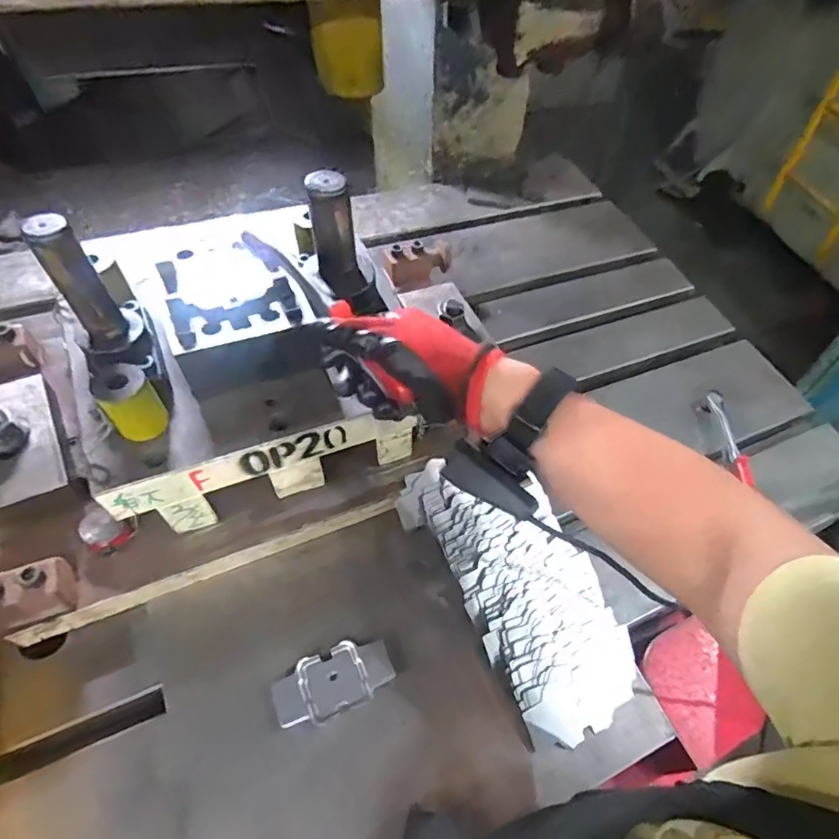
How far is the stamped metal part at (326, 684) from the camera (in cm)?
48.1
